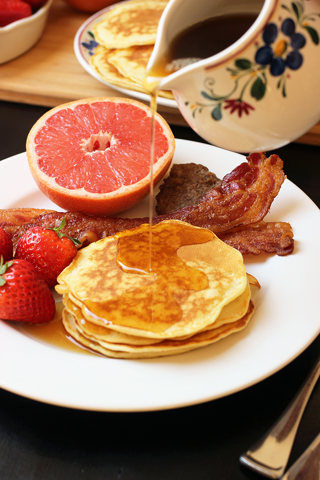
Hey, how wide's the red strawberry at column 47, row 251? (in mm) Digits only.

37

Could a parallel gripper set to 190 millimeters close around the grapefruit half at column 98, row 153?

Yes

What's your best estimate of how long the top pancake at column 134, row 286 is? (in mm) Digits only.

117

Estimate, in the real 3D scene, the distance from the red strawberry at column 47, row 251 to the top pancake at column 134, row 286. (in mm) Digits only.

66

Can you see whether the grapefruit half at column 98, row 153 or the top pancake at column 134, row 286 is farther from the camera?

grapefruit half

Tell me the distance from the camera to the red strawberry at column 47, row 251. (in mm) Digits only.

451

